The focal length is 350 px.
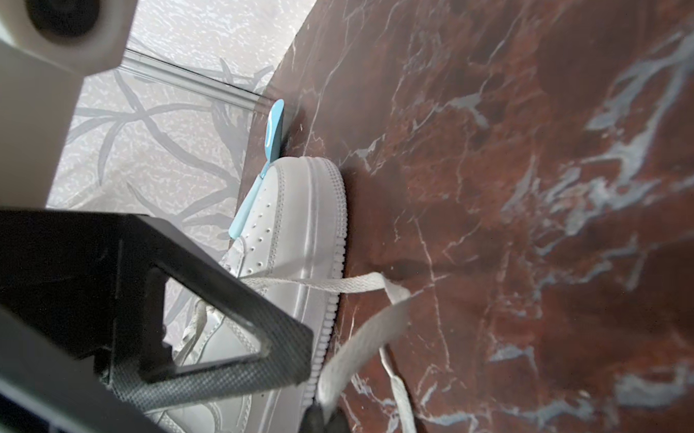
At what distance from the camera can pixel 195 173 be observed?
75.3 cm

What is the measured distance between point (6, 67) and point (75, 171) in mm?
730

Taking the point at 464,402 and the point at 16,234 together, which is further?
the point at 464,402

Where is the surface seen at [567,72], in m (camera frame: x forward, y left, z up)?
(0.116, -0.068, 0.042)

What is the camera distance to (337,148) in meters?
0.277

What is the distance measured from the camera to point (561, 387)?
3.89 inches

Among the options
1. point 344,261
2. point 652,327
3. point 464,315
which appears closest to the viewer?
point 652,327

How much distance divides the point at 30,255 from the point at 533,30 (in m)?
0.175

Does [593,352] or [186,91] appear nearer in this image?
[593,352]

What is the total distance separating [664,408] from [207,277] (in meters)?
0.118

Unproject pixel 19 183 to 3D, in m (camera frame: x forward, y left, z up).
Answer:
(0.100, 0.102, 0.010)

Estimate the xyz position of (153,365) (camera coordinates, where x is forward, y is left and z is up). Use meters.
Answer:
(0.119, 0.069, -0.050)

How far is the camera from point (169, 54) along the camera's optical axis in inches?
26.75

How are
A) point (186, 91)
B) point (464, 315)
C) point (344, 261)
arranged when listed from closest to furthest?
point (464, 315), point (344, 261), point (186, 91)

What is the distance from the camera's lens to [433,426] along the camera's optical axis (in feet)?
0.444

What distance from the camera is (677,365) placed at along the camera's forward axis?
0.080m

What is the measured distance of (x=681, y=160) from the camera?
87mm

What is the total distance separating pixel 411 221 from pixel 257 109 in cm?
62.6

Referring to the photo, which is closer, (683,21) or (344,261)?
(683,21)

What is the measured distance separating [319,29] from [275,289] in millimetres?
300

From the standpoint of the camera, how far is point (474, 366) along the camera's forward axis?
124 mm

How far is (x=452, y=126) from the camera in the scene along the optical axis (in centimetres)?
16.0

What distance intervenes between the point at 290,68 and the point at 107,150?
45.5cm
